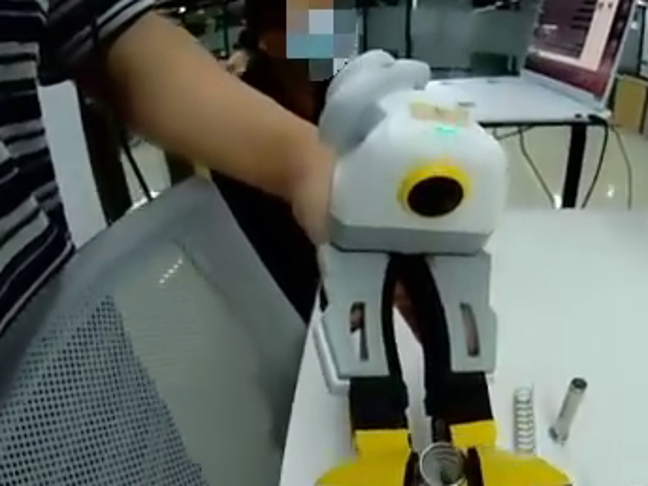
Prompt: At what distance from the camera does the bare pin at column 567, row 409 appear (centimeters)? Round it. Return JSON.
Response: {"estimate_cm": 20}

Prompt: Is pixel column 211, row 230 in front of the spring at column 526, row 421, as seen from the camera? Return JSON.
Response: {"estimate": false}

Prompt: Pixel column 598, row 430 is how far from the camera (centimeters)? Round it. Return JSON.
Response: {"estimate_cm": 21}

